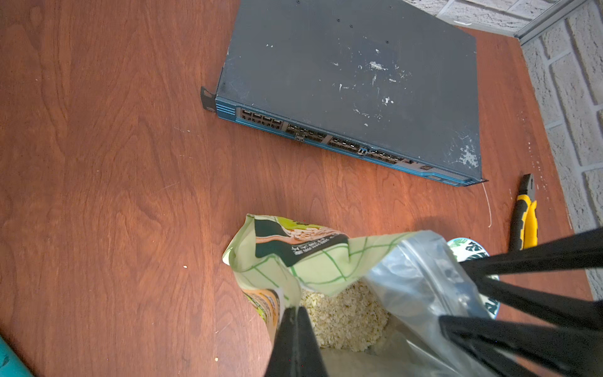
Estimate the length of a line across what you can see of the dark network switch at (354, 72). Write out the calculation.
True span ≈ 42.7 cm
Edge pixels: (231, 36), (478, 108)
Span in pixels = sqrt((478 - 231)^2 + (108 - 36)^2) = 257 px
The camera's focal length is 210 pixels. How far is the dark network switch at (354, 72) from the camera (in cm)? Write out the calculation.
Distance = focal length * true span / span in pixels = 210 * 42.7 / 257 = 34.9 cm
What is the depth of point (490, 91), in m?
0.474
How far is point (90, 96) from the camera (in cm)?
26.8
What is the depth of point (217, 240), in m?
0.277
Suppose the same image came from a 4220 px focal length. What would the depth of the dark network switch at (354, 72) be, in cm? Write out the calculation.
Distance = focal length * true span / span in pixels = 4220 * 42.7 / 257 = 701.1 cm
